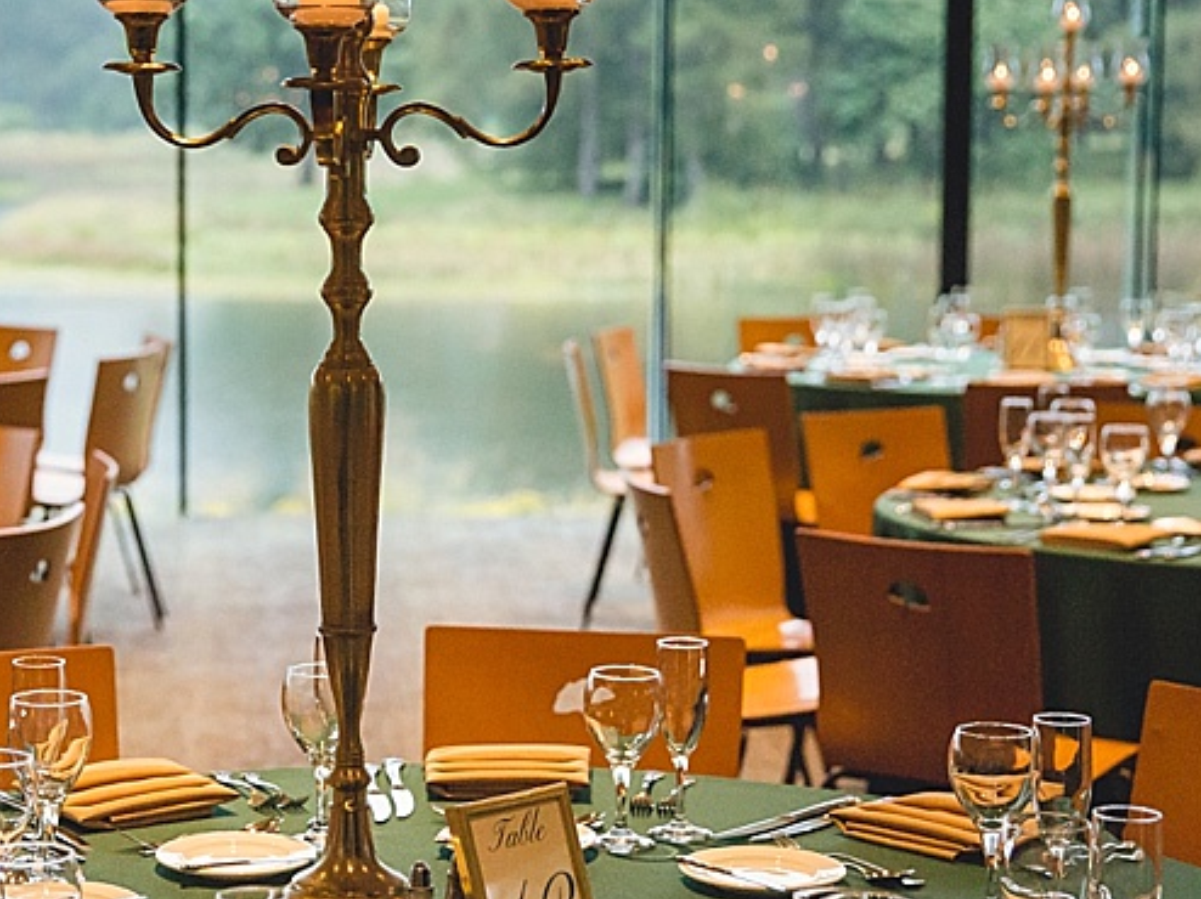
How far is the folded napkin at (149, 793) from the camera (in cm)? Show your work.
Endpoints: (62, 808), (238, 793)
Real size ≈ 21.4 cm
Size in pixels = √((238 − 62)² + (808 − 793)²) = 177 px
Focal length ≈ 2370 px
Distance from the camera = focal length × real size / size in pixels = 2370 × 21.4 / 177 = 286.5 cm
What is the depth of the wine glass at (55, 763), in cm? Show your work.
Endpoints: (47, 688), (47, 839)
Real size ≈ 15.7 cm
Size in pixels = 839 − 688 = 151 px
Distance from the camera = focal length × real size / size in pixels = 2370 × 15.7 / 151 = 246.4 cm
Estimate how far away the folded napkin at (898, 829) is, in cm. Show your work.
Endpoints: (840, 829), (978, 830)
Real size ≈ 16.0 cm
Size in pixels = √((978 − 840)² + (830 − 829)²) = 138 px
Distance from the camera = focal length × real size / size in pixels = 2370 × 16.0 / 138 = 274.8 cm
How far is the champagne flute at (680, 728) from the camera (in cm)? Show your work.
Endpoints: (680, 636), (680, 846)
Real size ≈ 23.4 cm
Size in pixels = 846 − 636 = 210 px
Distance from the camera = focal length × real size / size in pixels = 2370 × 23.4 / 210 = 264.1 cm
